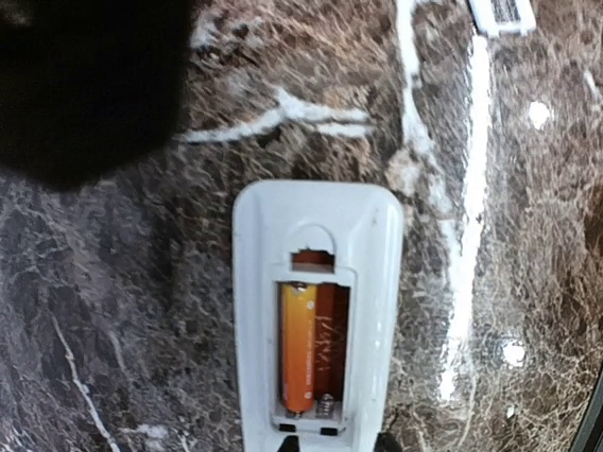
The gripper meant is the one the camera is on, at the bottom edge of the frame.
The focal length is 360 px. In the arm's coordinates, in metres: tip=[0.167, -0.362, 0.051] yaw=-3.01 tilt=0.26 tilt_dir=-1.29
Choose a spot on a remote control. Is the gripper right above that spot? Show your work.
Remote control: pixel (319, 350)
Spot straight below the gripper: (341, 419)
Gap right in the picture ≈ -0.006 m
Gap up in the picture ≈ 0.022 m
Picture right, in the arm's axes = (cos(yaw), sin(yaw)) = (cos(-3.01), sin(-3.01)) = (-0.991, -0.131)
Picture up, in the arm's axes = (-sin(yaw), cos(yaw)) = (0.131, -0.991)
Move = gap right × picture right + gap up × picture up = -0.006 × (-0.991, -0.131) + 0.022 × (0.131, -0.991) = (0.009, -0.021) m
New position = tip + move = (0.167, -0.362) + (0.009, -0.021) = (0.176, -0.383) m
Distance to move = √(0.009² + (-0.021)²) = 0.023 m
Lined up (within 0.02 m)? 0.023 ≥ 0.02, so no
